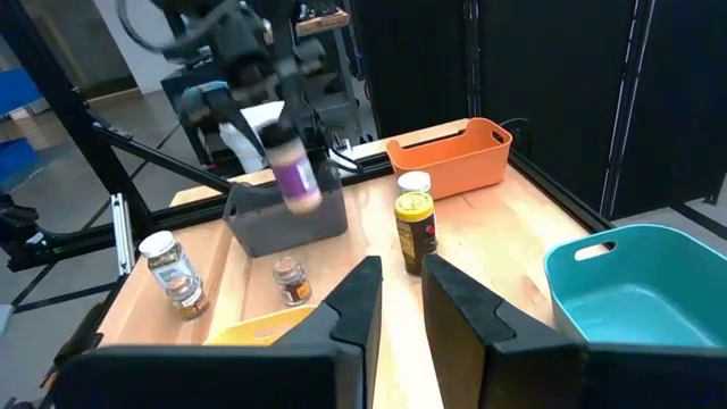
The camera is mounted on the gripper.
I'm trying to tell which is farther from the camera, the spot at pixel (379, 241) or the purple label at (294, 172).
That would be the spot at pixel (379, 241).
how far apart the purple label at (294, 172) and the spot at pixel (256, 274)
Somewhere around 22.4 cm.
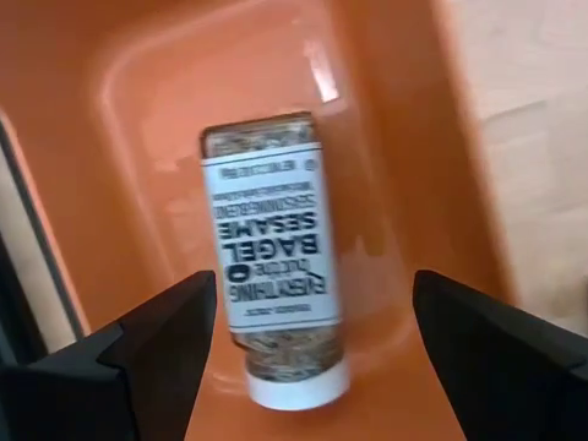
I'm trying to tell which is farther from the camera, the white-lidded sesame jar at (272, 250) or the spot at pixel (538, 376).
That would be the white-lidded sesame jar at (272, 250).
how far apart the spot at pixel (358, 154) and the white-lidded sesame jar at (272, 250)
Somewhere around 6.3 cm.
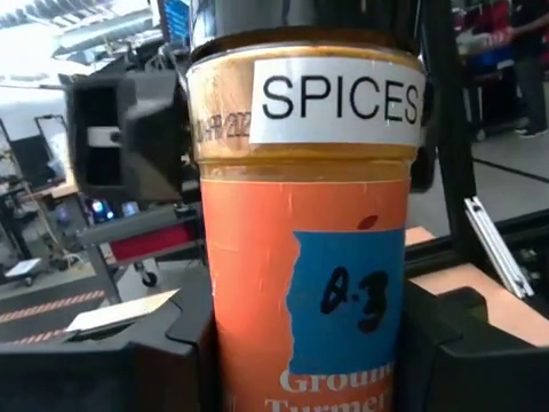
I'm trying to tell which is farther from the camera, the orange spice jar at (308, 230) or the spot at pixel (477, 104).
That would be the spot at pixel (477, 104).
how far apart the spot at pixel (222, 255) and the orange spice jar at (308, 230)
Somewhere around 1.6 cm.
